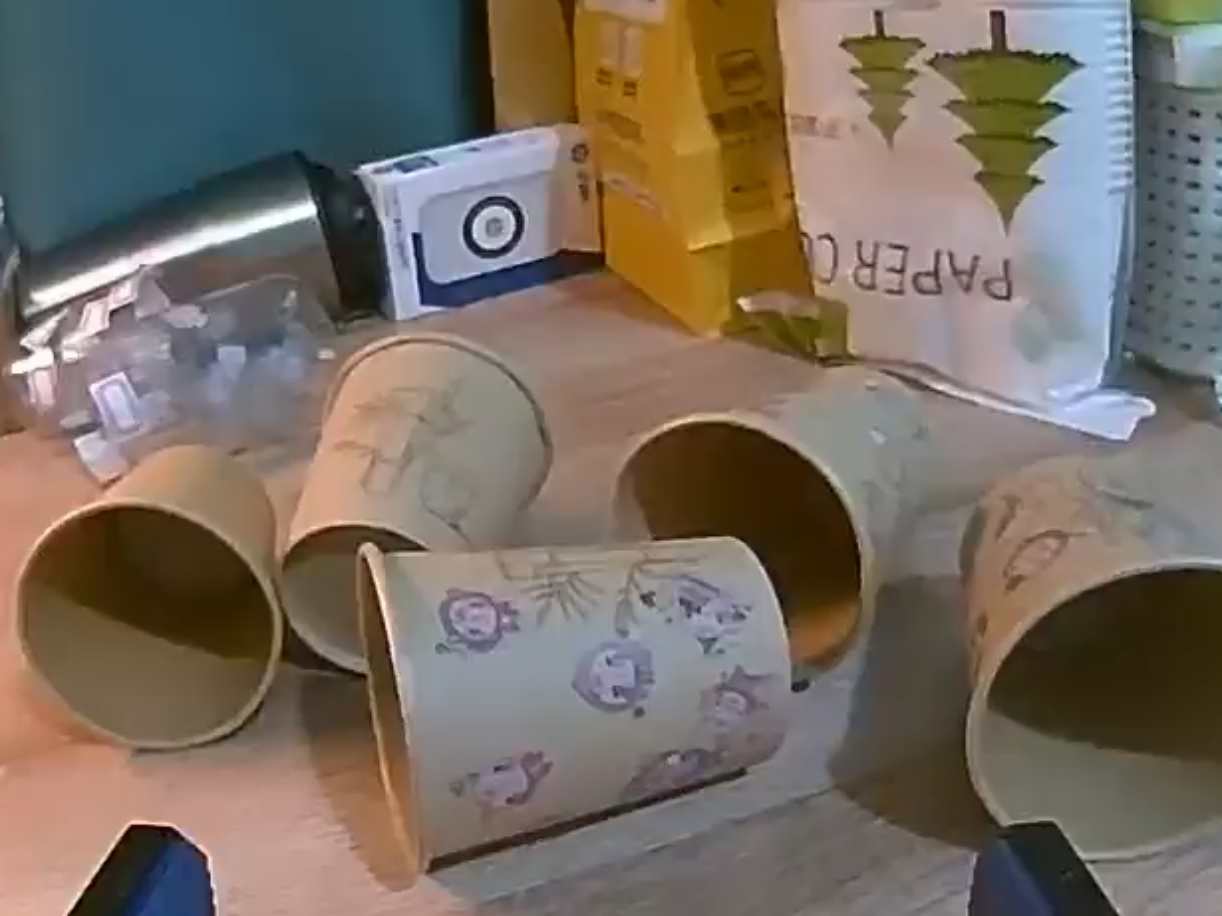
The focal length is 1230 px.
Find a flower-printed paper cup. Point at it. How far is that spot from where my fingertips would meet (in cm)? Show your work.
Where the fingertips would meet: at (606, 847), depth ≈ 12.9 cm
Flower-printed paper cup: at (569, 682), depth ≈ 23.5 cm
Ahead = object depth - fingertip depth = 23.5 - 12.9 = 10.6 cm
Right of the fingertips ≈ -0.6 cm
Down from the fingertips ≈ -0.3 cm
Straight-line distance = √(ahead² + right² + down²) = √(10.6² + (-0.6)² + (-0.3)²) = 10.6 cm
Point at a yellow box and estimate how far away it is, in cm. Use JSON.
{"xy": [680, 72], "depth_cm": 48.7}
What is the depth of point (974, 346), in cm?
43.4
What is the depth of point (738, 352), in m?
0.514
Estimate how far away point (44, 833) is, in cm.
27.6
